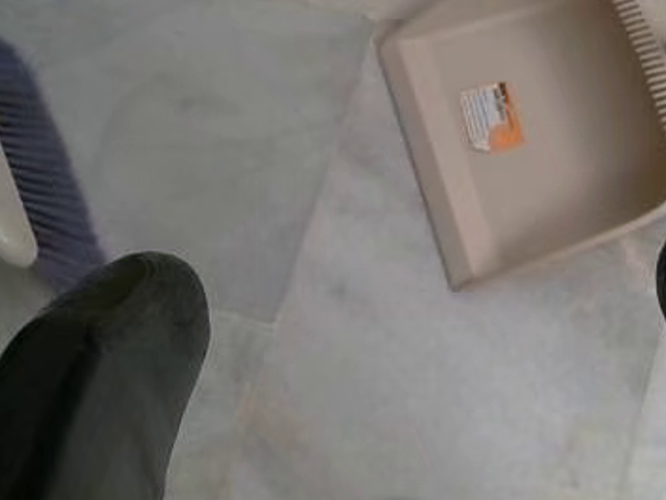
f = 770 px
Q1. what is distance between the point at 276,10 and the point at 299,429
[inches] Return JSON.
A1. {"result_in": 15.7}

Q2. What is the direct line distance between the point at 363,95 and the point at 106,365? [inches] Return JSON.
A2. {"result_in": 26.1}

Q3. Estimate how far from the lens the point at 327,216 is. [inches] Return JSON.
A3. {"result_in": 27.5}

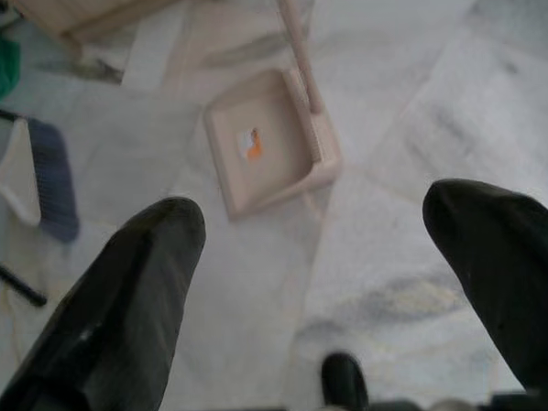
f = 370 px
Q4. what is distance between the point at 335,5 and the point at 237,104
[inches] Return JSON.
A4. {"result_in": 12.5}

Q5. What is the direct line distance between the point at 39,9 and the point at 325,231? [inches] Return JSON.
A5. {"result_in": 29.7}

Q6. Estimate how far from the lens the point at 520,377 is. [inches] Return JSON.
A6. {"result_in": 2.8}

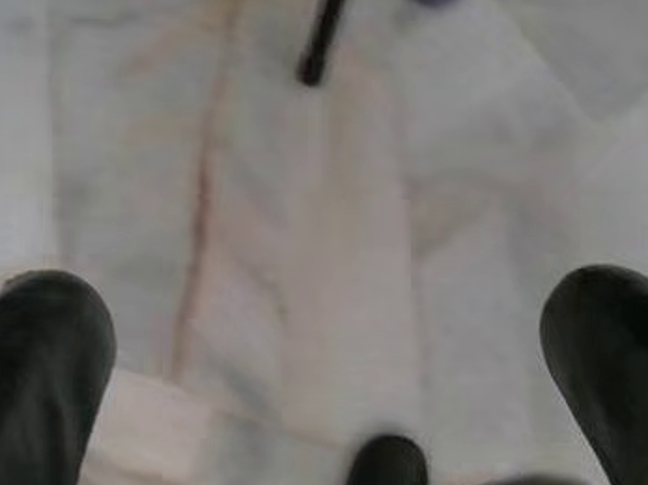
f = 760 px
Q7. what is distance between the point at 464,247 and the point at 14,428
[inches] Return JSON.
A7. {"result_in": 24.6}

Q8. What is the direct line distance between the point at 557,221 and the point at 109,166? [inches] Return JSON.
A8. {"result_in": 15.6}

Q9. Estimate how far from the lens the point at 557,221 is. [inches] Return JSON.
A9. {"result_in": 26.9}

